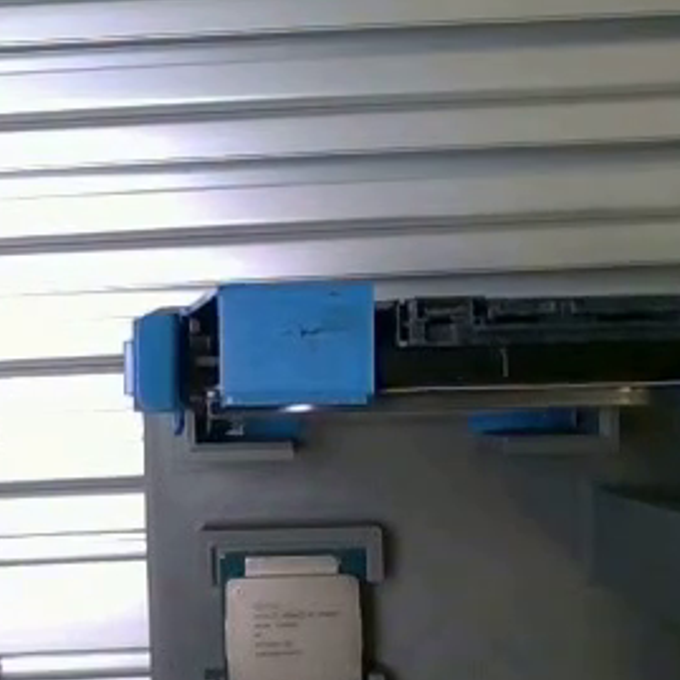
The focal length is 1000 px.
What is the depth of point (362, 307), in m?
0.164
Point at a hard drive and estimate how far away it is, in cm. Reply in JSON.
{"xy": [471, 347], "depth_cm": 16.9}
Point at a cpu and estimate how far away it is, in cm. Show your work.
Position in the image: (291, 635)
Edges: (226, 638), (362, 638)
Size in pixels = 362 − 226 = 136 px
True size ≈ 4.2 cm
Depth = focal length × true size ÷ size in pixels = 1000 × 4.2 ÷ 136 = 30.9 cm
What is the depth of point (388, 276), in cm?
32.3
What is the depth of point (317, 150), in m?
0.320
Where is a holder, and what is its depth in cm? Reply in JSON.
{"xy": [519, 592], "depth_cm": 32.0}
